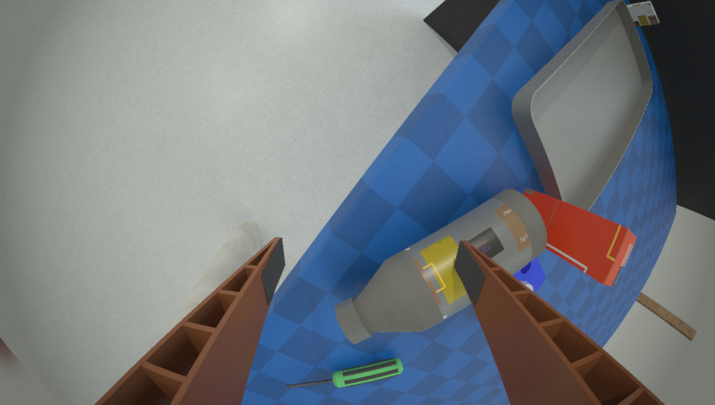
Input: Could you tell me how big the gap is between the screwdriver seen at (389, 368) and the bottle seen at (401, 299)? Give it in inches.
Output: 2.6 in.
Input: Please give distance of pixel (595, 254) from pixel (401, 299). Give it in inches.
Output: 5.0 in.
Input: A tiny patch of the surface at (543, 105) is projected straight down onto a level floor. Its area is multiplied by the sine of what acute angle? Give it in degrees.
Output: 90°.
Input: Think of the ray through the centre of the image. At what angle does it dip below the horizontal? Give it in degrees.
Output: 72°.
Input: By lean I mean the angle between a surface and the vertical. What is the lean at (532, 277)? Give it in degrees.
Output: 89°.
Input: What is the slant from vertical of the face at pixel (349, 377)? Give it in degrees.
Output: 38°.
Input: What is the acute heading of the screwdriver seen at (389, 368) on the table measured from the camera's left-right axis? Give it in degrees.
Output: 9°.
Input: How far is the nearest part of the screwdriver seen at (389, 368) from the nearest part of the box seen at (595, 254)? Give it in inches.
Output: 6.0 in.
